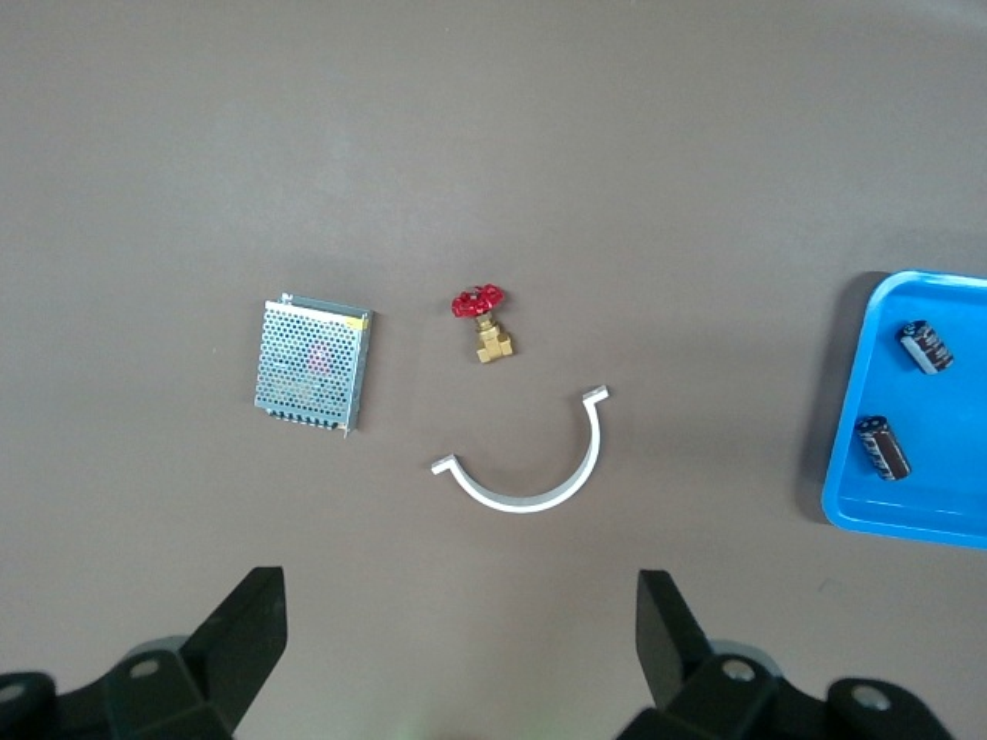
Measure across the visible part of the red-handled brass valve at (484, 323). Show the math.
True size ≈ 7.2 cm
Edges: (473, 288), (495, 357)
Size in pixels = √((495 − 473)² + (357 − 288)²) = 72 px
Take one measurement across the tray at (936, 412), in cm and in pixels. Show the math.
True size ≈ 26.8 cm
Edges: (904, 272), (904, 537)
Size in pixels = 537 − 272 = 265 px
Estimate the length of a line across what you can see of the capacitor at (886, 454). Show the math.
True size ≈ 6.7 cm
Edges: (867, 416), (898, 478)
Size in pixels = √((898 − 867)² + (478 − 416)²) = 69 px
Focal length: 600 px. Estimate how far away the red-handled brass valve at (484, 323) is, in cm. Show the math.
Distance from the camera = focal length × true size / size in pixels = 600 × 7.2 / 72 = 60.0 cm
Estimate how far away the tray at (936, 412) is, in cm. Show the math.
Distance from the camera = focal length × true size / size in pixels = 600 × 26.8 / 265 = 60.7 cm
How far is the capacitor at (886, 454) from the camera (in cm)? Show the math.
Distance from the camera = focal length × true size / size in pixels = 600 × 6.7 / 69 = 58.3 cm
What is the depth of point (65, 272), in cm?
63.3
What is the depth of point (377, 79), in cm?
58.0
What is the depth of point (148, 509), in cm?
67.7
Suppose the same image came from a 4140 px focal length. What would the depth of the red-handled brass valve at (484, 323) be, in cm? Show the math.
Distance from the camera = focal length × true size / size in pixels = 4140 × 7.2 / 72 = 414.0 cm
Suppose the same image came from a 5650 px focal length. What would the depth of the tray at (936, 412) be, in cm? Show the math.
Distance from the camera = focal length × true size / size in pixels = 5650 × 26.8 / 265 = 571.4 cm
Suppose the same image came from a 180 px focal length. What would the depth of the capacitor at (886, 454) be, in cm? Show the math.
Distance from the camera = focal length × true size / size in pixels = 180 × 6.7 / 69 = 17.5 cm
